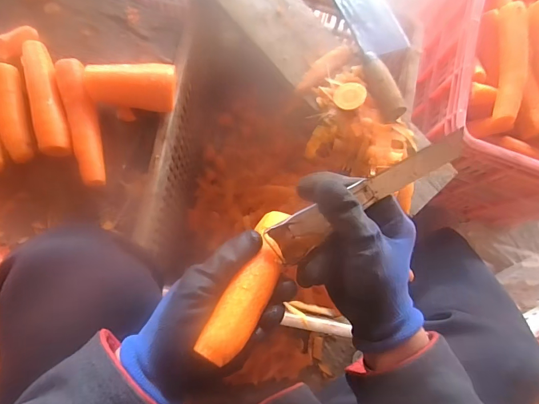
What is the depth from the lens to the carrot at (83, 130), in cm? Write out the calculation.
Edge pixels: (67, 58), (98, 186)
Physical size across the line of sight ~ 17.1 cm
Size in pixels = sqrt((98 - 67)**2 + (186 - 58)**2) = 132 px
Focal length ~ 370 px
Depth = focal length * physical size / size in pixels = 370 * 17.1 / 132 = 47.9 cm
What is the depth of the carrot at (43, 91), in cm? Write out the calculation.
Edge pixels: (29, 39), (57, 155)
Physical size across the line of sight ~ 15.5 cm
Size in pixels = sqrt((57 - 29)**2 + (155 - 39)**2) = 119 px
Depth = focal length * physical size / size in pixels = 370 * 15.5 / 119 = 48.2 cm
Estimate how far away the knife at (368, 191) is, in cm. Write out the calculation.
Edge pixels: (278, 247), (463, 141)
Physical size across the line of sight ~ 17.0 cm
Size in pixels = sqrt((463 - 278)**2 + (247 - 141)**2) = 213 px
Depth = focal length * physical size / size in pixels = 370 * 17.0 / 213 = 29.5 cm
